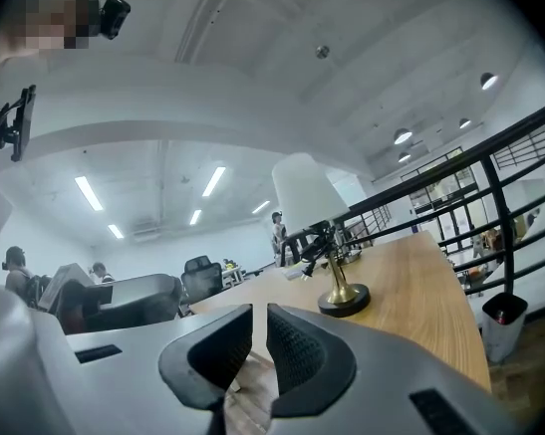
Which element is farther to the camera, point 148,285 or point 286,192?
point 286,192

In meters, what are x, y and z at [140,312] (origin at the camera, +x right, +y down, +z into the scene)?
(-0.114, 0.082, 0.089)

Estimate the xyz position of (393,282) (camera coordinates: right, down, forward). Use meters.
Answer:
(0.322, 0.162, 0.323)

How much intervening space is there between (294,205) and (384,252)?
55.5cm

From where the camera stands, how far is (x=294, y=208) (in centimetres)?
34.2

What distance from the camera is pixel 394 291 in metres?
0.283

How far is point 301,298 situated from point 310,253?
0.722 ft

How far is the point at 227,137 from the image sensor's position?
1493mm

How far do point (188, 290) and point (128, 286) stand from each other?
6.004 feet

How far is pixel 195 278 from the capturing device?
1585 millimetres

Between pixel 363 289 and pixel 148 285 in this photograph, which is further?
pixel 363 289

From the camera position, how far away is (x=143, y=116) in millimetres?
846

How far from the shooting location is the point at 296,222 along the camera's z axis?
0.337 metres

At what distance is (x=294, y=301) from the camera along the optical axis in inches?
18.77

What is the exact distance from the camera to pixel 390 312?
0.728 ft

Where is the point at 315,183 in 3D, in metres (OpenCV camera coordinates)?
(0.095, -0.076, 0.332)

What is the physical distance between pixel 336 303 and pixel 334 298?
0.015 m

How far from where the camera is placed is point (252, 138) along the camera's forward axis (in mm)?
1669

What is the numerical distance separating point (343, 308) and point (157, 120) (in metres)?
1.583

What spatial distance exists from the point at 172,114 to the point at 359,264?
1.701 m
